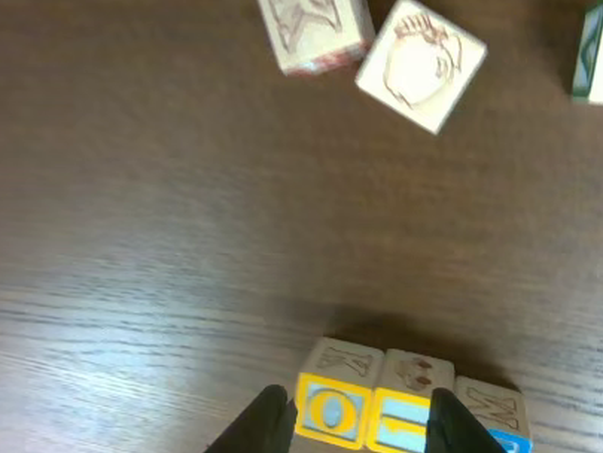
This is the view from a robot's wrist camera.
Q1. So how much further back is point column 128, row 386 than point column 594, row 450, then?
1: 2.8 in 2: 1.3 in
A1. 1

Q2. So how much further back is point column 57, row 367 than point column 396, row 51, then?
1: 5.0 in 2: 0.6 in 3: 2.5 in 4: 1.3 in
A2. 1

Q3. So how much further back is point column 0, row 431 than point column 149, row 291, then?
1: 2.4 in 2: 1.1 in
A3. 1

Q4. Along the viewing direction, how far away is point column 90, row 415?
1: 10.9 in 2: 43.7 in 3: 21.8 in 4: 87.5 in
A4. 1

